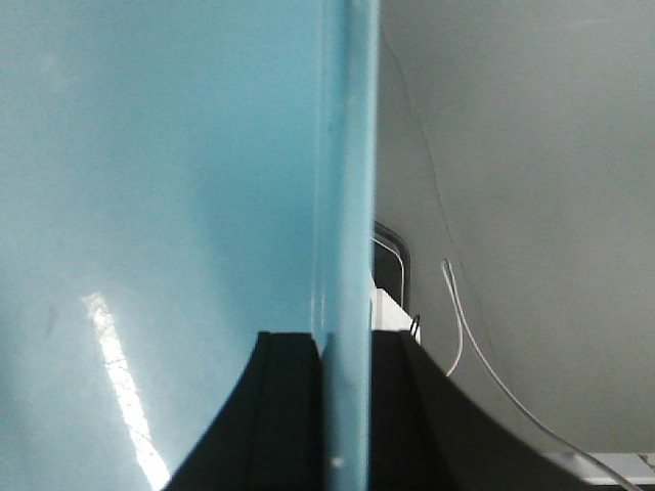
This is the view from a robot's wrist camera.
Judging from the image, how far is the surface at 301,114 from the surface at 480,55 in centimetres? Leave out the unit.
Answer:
93.4
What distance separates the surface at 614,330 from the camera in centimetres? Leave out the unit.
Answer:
103.7
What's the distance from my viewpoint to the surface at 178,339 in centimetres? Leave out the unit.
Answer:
17.7
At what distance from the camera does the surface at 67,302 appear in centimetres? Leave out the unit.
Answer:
17.8
